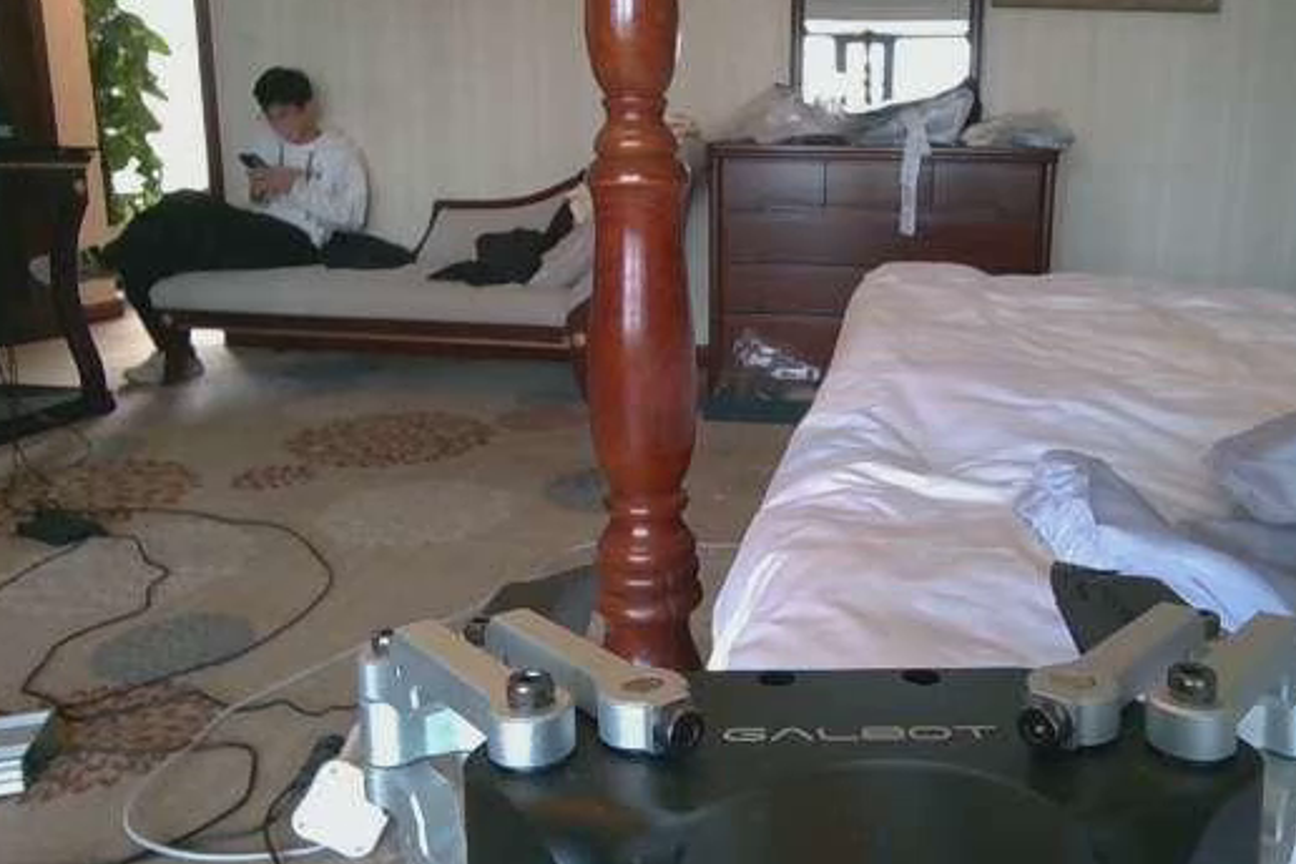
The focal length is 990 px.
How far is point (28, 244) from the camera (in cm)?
314.6
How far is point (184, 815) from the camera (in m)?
1.272
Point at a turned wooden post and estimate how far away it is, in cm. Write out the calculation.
Location: (631, 222)
Edge pixels: (594, 208), (687, 204)
Span in pixels = sqrt((687 - 594)^2 + (208 - 204)^2) = 93 px
Real span ≈ 7.9 cm
Depth = focal length * real span / span in pixels = 990 * 7.9 / 93 = 84.1 cm
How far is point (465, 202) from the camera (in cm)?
400.7
